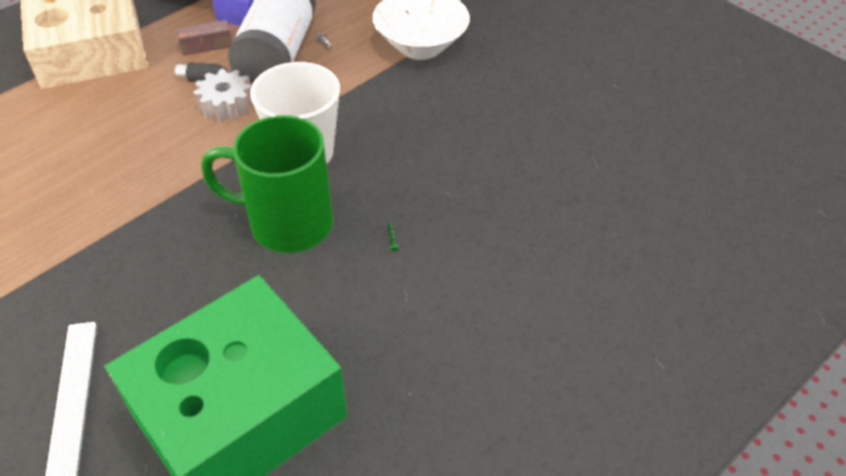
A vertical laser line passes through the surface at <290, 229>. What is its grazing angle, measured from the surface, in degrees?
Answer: 0
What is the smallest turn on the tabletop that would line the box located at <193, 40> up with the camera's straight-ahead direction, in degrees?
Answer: 71
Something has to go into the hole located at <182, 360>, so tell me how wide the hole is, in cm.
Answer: 4
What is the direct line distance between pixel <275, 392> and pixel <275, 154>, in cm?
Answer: 24
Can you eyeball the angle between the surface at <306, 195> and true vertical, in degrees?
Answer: 0
